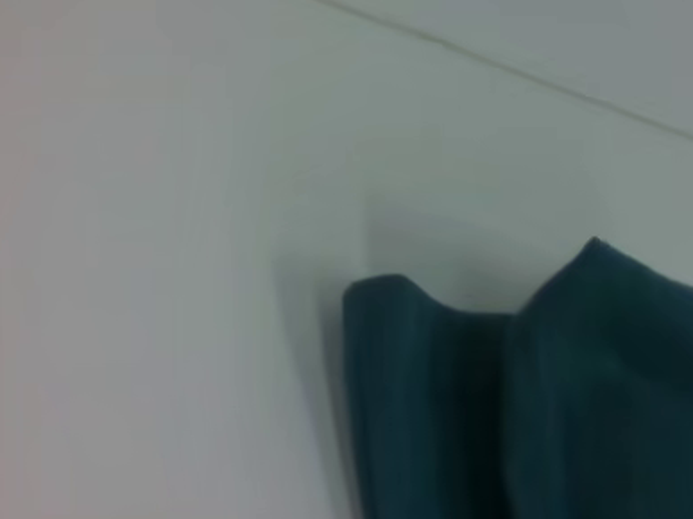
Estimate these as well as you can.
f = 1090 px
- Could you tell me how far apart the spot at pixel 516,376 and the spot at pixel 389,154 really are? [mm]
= 79
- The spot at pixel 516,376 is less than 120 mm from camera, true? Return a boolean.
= False
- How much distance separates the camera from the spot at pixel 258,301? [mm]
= 233
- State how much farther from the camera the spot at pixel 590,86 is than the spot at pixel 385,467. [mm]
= 125
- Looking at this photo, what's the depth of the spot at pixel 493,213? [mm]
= 287
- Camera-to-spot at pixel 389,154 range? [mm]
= 280
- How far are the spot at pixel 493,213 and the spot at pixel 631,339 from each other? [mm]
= 56
